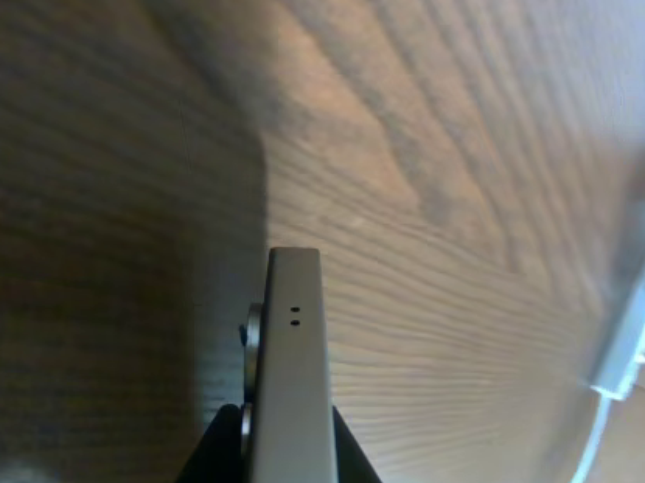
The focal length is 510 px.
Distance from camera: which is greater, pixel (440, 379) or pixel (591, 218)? pixel (591, 218)
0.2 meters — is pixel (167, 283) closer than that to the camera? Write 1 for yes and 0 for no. 1
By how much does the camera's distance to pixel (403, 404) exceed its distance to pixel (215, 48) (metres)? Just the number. 0.104
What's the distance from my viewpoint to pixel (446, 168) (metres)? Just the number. 0.158
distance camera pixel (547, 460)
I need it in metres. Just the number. 0.472
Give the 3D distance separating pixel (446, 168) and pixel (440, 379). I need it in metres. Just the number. 0.093
